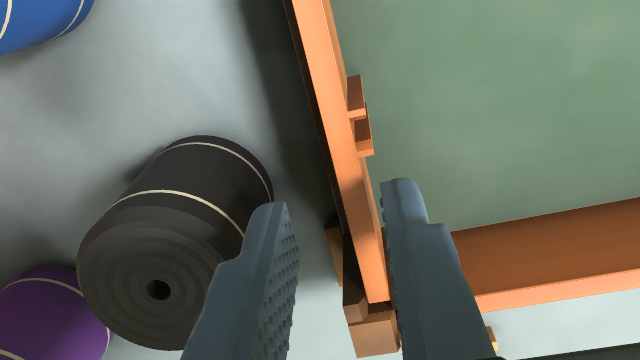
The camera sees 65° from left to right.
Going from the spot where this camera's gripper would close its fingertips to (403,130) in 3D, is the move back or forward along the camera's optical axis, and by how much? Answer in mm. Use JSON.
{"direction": "forward", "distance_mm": 43}

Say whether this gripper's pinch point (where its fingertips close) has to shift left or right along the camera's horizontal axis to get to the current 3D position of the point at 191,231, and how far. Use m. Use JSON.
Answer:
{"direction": "left", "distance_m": 0.045}

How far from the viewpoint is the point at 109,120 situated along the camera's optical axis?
21.4cm

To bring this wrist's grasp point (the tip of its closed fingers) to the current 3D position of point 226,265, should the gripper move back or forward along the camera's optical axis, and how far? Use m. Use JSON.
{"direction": "back", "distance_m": 0.030}

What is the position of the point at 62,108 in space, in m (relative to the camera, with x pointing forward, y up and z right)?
(0.213, 0.030, -0.109)

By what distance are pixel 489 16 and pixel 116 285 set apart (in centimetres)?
15.6

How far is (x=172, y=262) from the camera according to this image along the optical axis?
0.16 m

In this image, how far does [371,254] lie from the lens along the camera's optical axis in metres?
0.17

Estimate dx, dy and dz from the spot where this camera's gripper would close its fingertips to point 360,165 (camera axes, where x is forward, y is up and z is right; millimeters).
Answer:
(5, 17, 7)

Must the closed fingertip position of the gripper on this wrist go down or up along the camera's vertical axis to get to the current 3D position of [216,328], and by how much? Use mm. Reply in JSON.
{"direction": "down", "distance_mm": 18}

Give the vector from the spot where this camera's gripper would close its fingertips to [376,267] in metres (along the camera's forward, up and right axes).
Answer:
(0.018, -0.018, 0.014)

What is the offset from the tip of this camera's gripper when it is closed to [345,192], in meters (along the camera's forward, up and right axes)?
(0.007, 0.008, 0.002)

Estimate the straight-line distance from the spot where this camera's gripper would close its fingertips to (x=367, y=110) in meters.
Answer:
0.05

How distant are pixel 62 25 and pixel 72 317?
0.13 meters

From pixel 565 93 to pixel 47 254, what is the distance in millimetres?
242

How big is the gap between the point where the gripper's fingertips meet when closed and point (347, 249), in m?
0.06

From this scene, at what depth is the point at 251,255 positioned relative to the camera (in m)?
0.12

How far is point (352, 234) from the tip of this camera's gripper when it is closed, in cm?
1.5

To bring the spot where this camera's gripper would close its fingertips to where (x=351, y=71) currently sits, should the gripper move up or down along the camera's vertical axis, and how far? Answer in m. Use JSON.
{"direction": "up", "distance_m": 0.052}

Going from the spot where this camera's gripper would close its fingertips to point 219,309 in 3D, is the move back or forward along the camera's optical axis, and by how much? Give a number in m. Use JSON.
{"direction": "back", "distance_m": 0.046}
